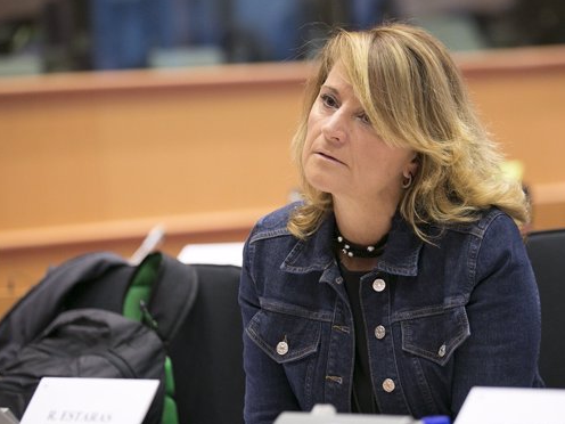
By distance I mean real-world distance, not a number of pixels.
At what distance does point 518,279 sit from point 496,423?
1.38 m

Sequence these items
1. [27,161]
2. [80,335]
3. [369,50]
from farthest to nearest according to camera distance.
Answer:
[27,161]
[80,335]
[369,50]

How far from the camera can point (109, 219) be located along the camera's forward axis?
410 inches

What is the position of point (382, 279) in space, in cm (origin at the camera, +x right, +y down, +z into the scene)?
(19, 13, 450)

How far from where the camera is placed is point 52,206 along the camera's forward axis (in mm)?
10201

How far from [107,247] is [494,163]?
5769 millimetres

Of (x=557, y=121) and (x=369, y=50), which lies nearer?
(x=369, y=50)

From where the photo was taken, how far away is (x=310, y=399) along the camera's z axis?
182 inches

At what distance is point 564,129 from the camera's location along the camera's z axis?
11704mm

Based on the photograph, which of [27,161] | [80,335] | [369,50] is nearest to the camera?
[369,50]

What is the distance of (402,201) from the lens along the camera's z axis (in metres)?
4.65

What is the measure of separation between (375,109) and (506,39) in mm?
8152

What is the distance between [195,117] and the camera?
419 inches

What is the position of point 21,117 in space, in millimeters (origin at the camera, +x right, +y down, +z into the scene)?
(-1101, -396, 10070)

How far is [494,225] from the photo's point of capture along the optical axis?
4.48 m

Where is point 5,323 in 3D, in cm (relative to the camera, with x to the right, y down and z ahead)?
(-64, 26, 555)

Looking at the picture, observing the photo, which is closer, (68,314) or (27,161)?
(68,314)

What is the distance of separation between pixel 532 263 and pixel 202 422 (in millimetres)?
835

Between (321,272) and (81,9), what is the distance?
677 cm

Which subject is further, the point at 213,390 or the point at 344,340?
the point at 213,390

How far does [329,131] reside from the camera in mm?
4473

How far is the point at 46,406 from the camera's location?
3691 millimetres

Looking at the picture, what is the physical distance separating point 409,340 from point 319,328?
0.71ft
